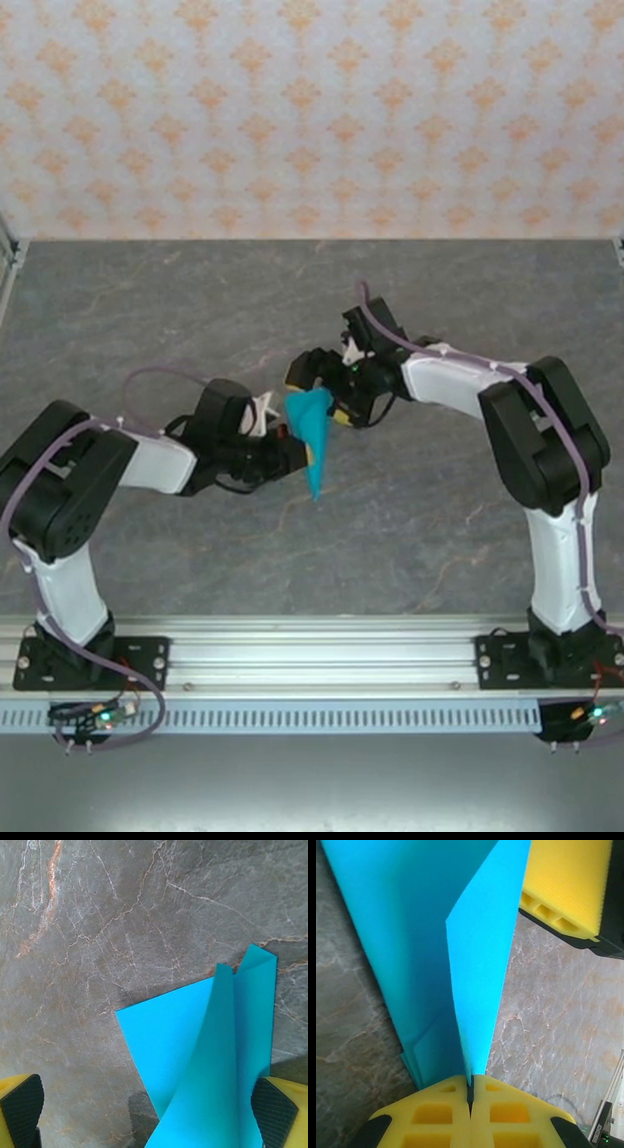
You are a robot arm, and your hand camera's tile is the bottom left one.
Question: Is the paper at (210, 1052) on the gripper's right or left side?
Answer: Right

